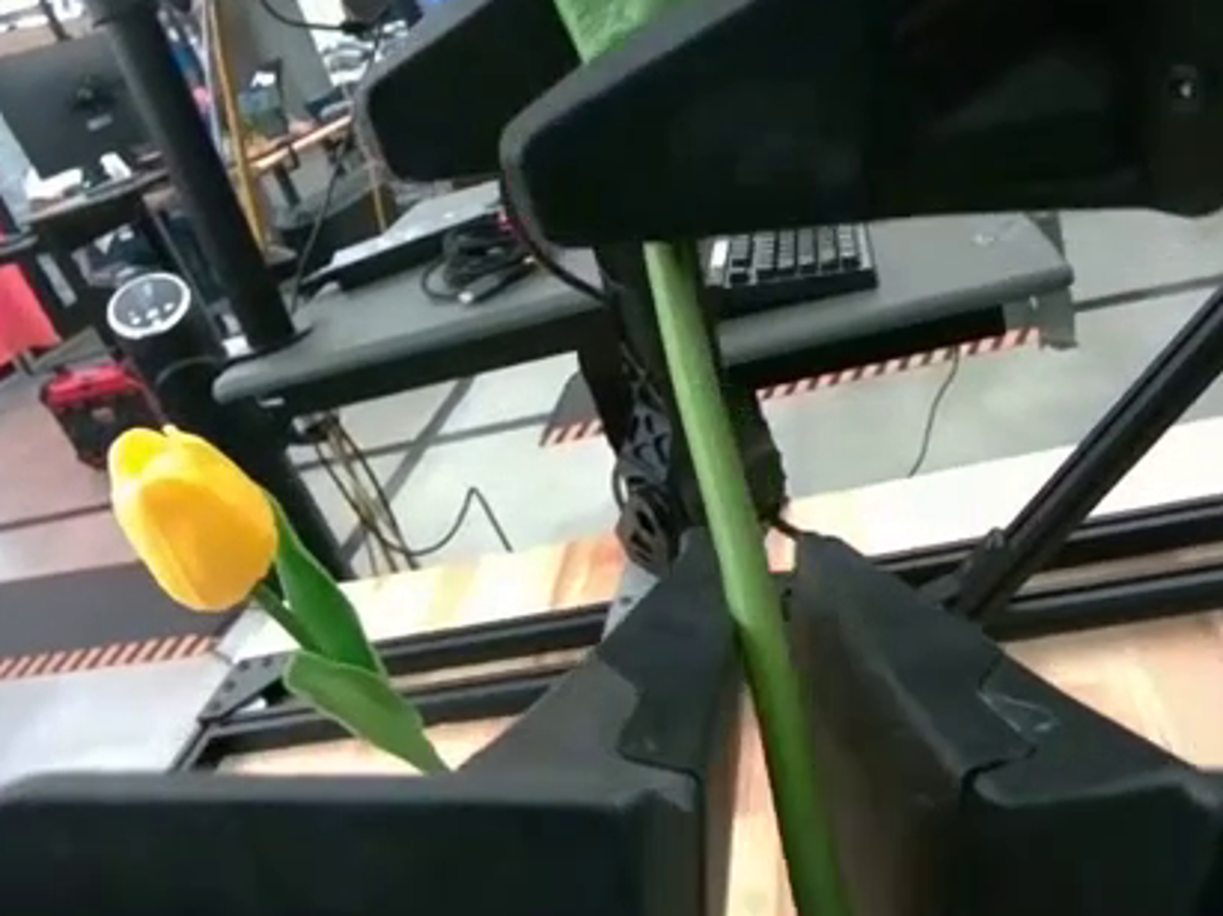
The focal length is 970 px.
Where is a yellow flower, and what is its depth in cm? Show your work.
Pixel: (191, 510)
Edges: (116, 443), (254, 581)
Apparent size = √((254 − 116)² + (581 − 443)²) = 195 px
True size ≈ 4.6 cm
Depth = focal length × true size ÷ apparent size = 970 × 4.6 ÷ 195 = 22.9 cm
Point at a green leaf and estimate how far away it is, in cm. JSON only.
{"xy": [352, 694], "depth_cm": 26.9}
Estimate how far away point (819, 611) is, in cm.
8.6
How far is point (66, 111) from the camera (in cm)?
343.1
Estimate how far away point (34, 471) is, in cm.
389.9
